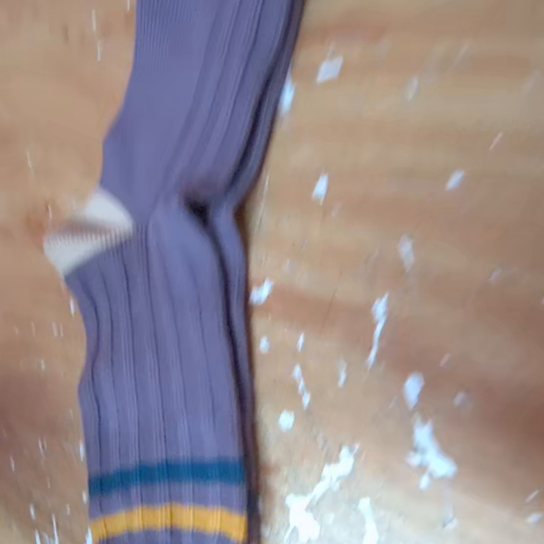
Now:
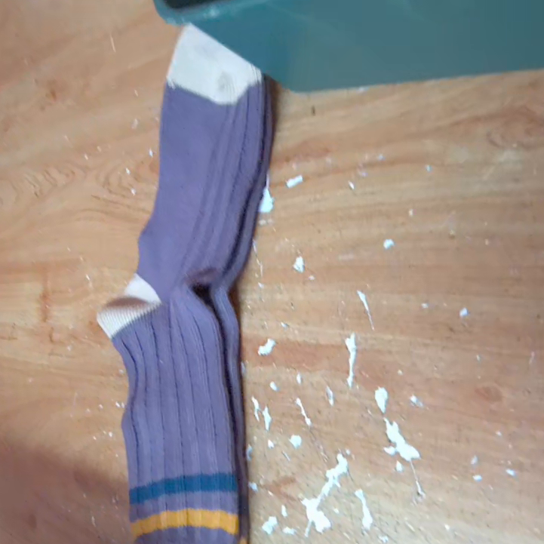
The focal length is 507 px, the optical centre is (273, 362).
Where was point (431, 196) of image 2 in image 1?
[531, 123]
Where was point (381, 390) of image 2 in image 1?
[414, 378]
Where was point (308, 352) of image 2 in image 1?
[318, 309]
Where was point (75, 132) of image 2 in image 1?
out of view
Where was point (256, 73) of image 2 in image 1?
out of view
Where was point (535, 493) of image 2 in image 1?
out of view
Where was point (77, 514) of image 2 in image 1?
out of view
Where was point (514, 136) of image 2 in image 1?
out of view
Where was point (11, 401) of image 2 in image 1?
out of view
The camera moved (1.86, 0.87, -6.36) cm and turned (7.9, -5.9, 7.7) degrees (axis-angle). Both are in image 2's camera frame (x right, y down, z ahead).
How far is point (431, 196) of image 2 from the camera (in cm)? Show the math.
In image 1: (531, 123)
Lens distortion: small, but non-square pixels can throw off triangulation
Depth ≈ 22.1 cm
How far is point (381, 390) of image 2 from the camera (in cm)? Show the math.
In image 1: (414, 378)
Lens distortion: small
Without the rotation = (414, 378) rotated by (-7.9, 5.9, -7.7) degrees = (480, 427)
Disparity in x = 480 - 381 = 99 px
Pixels from centre = 480 - 273 = 207 px
Depth = (focal length · move right - pixels from centre · move ahead) / disparity = (507 · 1.86 - 207 · (-6.36)) / 99 = (943.02 - (-1316.52)) / 99 = 2259.54 / 99 = 22.8 cm
